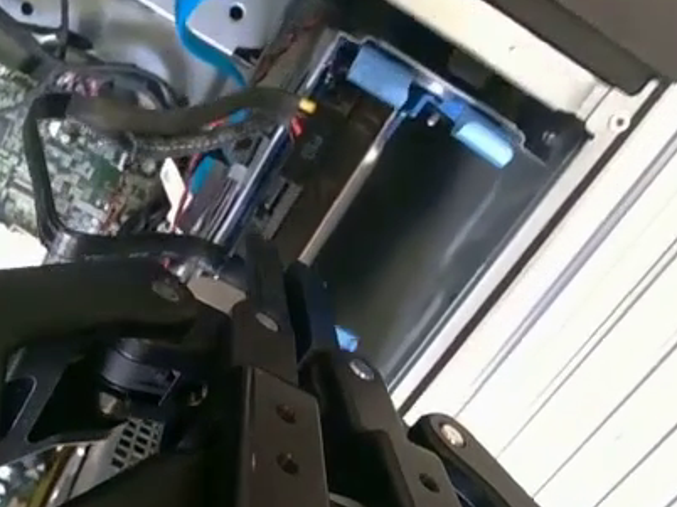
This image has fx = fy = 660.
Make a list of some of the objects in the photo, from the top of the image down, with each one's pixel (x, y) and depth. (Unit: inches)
- black cable: [157, 90], 12.1 in
- blue ribbon cable: [204, 167], 9.6 in
- black cable: [152, 213], 12.9 in

